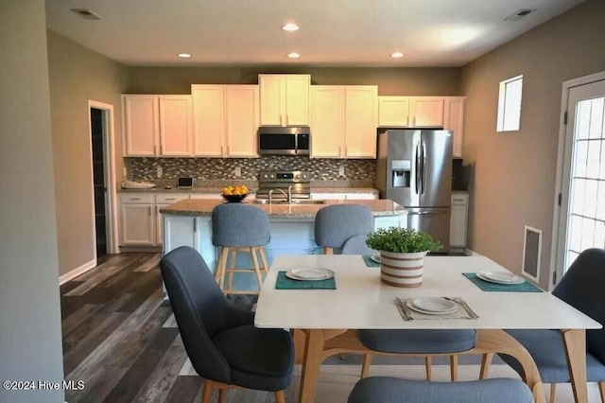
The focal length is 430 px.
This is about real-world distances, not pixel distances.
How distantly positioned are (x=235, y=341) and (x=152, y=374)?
110 centimetres

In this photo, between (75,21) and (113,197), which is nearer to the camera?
(75,21)

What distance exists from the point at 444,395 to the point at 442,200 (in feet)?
15.8

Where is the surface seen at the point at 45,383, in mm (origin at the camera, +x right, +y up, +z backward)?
(-1176, -834, -1991)

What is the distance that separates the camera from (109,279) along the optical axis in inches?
181

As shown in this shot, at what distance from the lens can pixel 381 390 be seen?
0.87 m

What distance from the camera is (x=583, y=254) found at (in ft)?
6.42

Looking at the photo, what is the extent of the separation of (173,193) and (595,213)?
4595mm

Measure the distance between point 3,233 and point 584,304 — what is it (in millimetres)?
2429

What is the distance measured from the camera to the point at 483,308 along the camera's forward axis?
157 centimetres

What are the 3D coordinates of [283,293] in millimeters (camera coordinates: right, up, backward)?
(-77, -367, -1729)

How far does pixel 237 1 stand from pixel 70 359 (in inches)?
112

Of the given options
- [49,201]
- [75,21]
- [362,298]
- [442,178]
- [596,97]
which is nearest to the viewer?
[362,298]

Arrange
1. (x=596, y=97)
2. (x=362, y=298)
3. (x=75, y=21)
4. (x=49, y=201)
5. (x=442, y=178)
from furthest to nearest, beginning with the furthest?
(x=442, y=178), (x=75, y=21), (x=596, y=97), (x=49, y=201), (x=362, y=298)

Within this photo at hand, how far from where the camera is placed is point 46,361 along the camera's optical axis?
1.99m

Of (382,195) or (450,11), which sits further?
(382,195)

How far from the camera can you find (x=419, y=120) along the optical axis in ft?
19.2

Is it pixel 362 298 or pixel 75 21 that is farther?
pixel 75 21

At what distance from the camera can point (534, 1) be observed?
3.39 meters

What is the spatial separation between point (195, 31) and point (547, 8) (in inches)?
125

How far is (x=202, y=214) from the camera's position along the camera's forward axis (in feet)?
11.7

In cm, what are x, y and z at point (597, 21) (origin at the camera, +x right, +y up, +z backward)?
(219, 134, -322)

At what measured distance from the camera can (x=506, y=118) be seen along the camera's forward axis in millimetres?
4918
